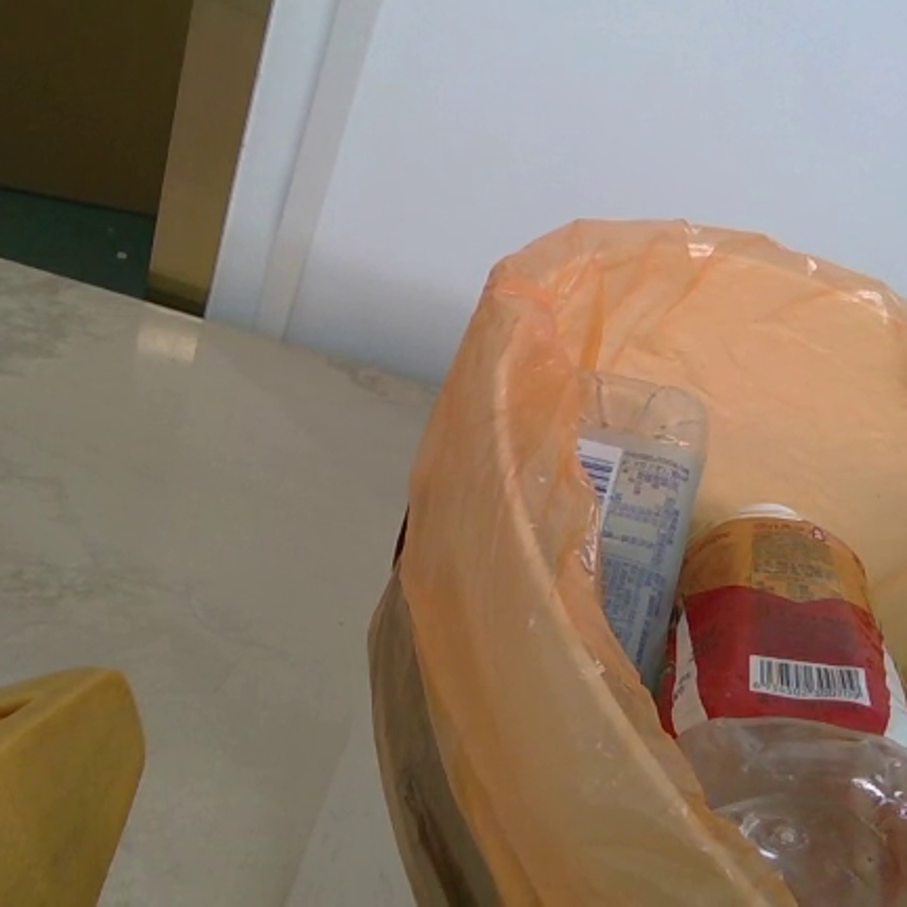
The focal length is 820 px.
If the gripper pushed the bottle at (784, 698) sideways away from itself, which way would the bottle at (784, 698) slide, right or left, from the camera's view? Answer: right
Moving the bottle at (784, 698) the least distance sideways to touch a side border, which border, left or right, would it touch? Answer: right
